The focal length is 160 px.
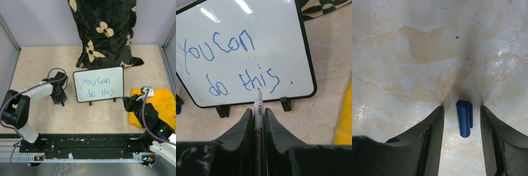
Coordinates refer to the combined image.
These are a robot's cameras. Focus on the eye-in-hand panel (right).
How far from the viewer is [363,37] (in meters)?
0.124

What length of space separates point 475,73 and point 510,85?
3.3cm

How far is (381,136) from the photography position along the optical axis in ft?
0.605

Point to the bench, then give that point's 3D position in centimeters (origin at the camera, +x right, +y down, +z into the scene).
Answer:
[377,55], at (-4.9, -2.6, 13.1)

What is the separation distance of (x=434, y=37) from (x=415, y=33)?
0.014 m

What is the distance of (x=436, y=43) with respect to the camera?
0.393ft

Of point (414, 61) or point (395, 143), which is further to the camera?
point (414, 61)

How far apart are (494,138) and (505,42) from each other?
0.073 m

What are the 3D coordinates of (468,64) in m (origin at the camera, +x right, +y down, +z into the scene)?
(0.023, -0.019, 0.126)

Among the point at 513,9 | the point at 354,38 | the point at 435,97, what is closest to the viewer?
the point at 513,9

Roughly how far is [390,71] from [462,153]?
12.5 cm

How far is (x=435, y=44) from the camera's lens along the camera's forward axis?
0.120 meters

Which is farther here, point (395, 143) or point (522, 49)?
point (522, 49)

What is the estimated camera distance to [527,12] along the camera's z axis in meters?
0.100

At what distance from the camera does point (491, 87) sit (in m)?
0.135

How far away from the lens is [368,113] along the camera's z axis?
16.7 cm

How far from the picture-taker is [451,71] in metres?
0.131

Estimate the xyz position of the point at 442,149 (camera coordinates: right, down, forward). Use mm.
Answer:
(3, 72, 187)

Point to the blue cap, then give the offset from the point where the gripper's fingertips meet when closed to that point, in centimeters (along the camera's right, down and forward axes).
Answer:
(465, 118), offset (0.3, 0.8, -0.4)
